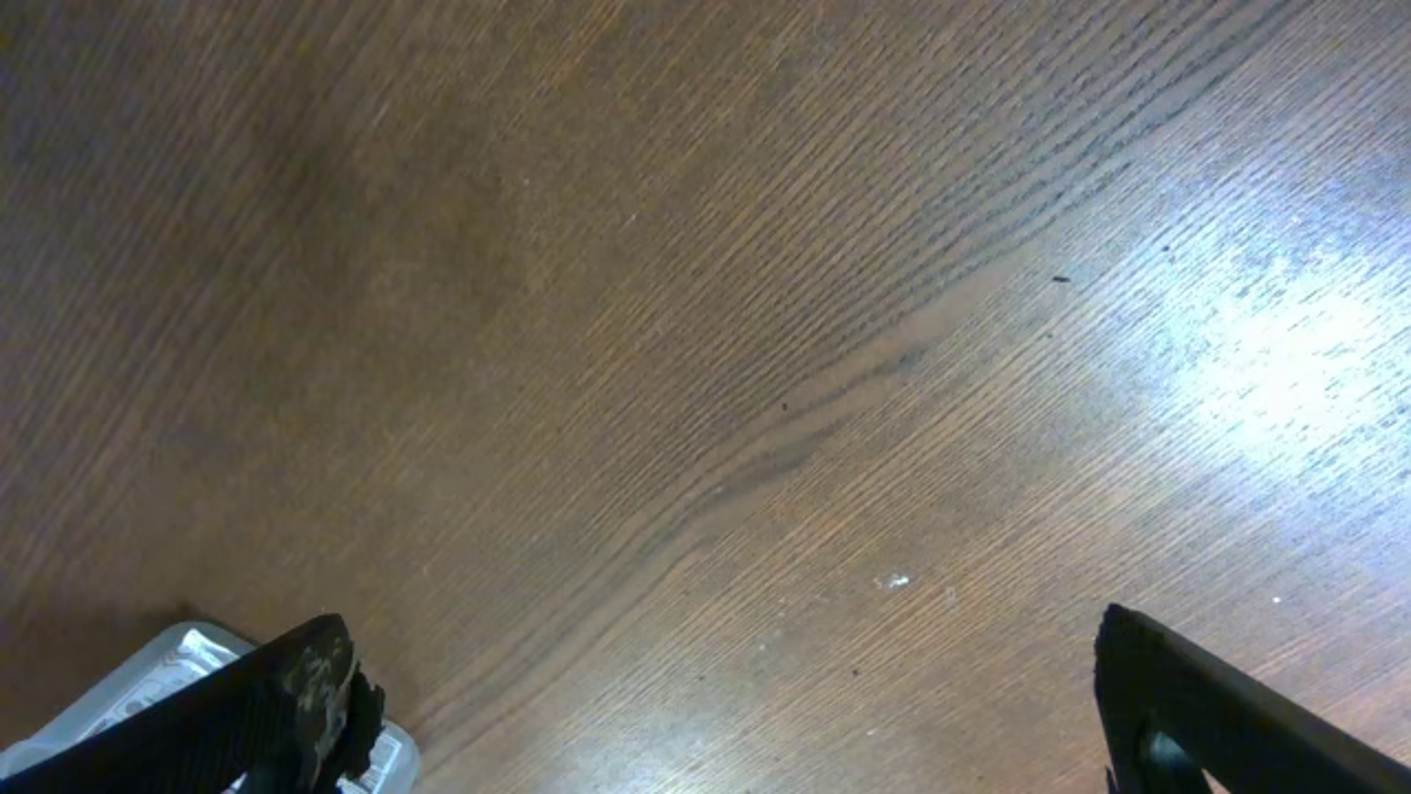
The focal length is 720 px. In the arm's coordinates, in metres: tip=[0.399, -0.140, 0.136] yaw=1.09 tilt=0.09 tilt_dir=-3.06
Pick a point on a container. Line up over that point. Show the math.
Container: pixel (155, 671)
Spot straight below the gripper: (724, 350)
Gap right in the picture: about -0.200 m
Gap up in the picture: about -0.114 m
Picture right, in the arm's axes = (cos(yaw), sin(yaw)) = (cos(1.09), sin(1.09)) = (0.462, 0.887)
Picture up, in the arm's axes = (-sin(yaw), cos(yaw)) = (-0.887, 0.462)
Move = gap right * picture right + gap up * picture up = -0.200 * (0.462, 0.887) + (-0.114) * (-0.887, 0.462) = (0.009, -0.230) m
Goal = tip + move = (0.399, -0.140) + (0.009, -0.230) = (0.408, -0.370) m
Length of the move = sqrt(0.009^2 + (-0.230)^2) = 0.230 m
Lined up already (within 0.02 m)? 0.230 >= 0.02, so no
